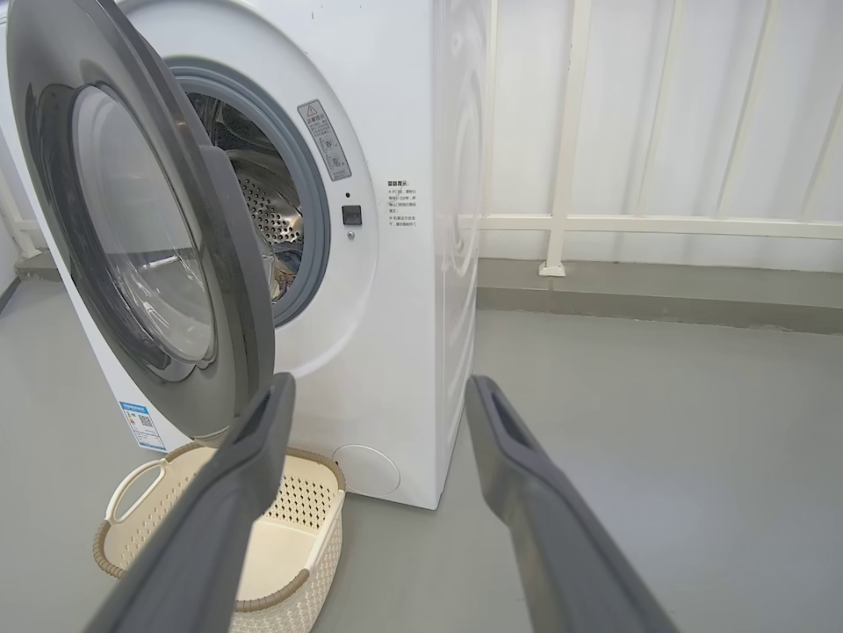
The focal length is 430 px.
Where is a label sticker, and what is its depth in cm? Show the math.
Location: (310, 111)
Edges: (307, 103), (344, 178)
Span in pixels = √((344 - 307)² + (178 - 103)²) = 84 px
True span ≈ 8.0 cm
Depth = focal length × true span / span in pixels = 430 × 8.0 / 84 = 41.0 cm
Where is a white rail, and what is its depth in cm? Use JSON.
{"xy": [716, 222], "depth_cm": 106.0}
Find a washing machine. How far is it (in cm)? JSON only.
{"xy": [248, 155], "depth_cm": 50.3}
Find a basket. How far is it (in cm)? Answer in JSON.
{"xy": [299, 528], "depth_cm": 62.6}
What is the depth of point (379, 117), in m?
0.399
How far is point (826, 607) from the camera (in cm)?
46.0
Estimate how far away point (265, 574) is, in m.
0.575
